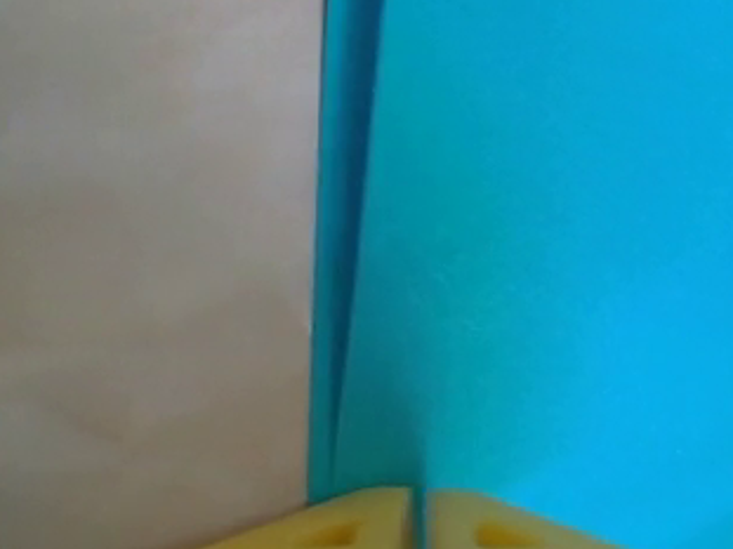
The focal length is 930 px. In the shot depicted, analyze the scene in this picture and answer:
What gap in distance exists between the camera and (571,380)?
0.102 metres

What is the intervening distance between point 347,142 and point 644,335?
0.049 m

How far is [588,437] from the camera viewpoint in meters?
0.107

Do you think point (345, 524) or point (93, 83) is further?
point (345, 524)

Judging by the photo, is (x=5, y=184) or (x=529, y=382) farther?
(x=529, y=382)

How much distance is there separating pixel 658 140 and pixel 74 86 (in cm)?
6.1

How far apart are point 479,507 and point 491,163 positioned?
0.031 m

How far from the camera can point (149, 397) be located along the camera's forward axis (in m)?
0.074

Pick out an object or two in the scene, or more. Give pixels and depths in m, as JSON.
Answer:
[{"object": "sheet", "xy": [658, 93], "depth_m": 0.094}]

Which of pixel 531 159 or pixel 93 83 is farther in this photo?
pixel 531 159

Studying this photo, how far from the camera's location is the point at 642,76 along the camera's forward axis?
92mm

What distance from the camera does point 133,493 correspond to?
76mm

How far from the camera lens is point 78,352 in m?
0.069

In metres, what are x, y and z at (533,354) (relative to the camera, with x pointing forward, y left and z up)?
(0.097, -0.017, -0.008)

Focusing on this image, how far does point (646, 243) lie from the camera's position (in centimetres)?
10.1

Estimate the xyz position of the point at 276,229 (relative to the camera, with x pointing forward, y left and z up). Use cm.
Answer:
(7.5, 0.7, 0.4)

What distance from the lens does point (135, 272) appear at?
0.069 meters
